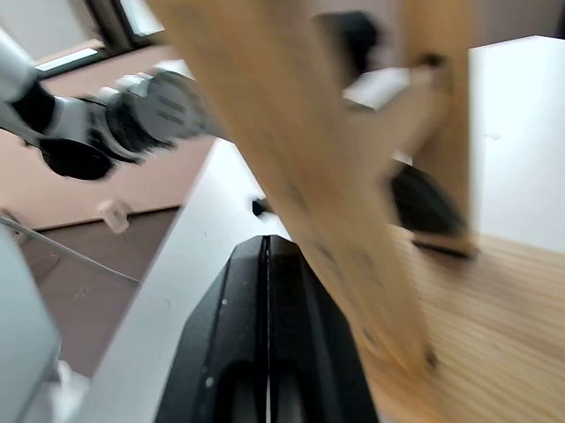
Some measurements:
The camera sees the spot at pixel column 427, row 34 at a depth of 13 cm.
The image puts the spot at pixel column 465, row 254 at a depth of 20 cm.
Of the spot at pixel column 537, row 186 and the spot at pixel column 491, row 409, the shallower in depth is the spot at pixel column 491, row 409.
